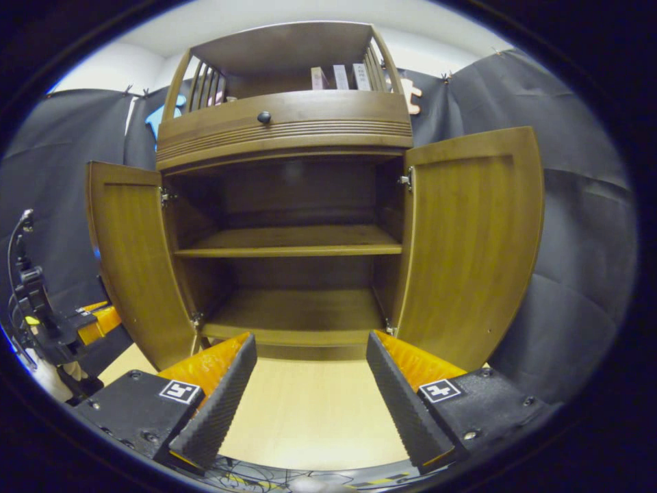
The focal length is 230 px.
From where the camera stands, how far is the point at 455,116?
82.8 cm

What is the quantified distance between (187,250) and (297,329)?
387 mm

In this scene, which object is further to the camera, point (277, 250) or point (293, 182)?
point (293, 182)

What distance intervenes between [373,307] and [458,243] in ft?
1.634

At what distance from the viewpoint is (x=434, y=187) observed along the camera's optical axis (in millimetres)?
313

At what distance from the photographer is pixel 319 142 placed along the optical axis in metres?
0.359

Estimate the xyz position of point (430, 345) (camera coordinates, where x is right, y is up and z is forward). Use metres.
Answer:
(0.190, -0.199, 0.326)

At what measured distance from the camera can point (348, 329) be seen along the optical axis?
1.916 feet

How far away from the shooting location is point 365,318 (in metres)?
0.639

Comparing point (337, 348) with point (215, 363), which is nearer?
point (215, 363)

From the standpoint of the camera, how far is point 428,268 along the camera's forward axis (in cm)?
35.5

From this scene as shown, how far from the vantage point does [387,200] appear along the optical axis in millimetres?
569

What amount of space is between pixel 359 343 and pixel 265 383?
282 millimetres

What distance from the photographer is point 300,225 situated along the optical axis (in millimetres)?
760

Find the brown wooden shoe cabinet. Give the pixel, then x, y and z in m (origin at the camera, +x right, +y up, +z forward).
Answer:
(281,130), at (-0.083, 0.249, 0.350)

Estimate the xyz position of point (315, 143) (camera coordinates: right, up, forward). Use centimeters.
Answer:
(-1.9, 21.5, 35.9)

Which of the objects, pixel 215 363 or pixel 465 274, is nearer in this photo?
pixel 215 363

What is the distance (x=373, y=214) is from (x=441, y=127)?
0.719m
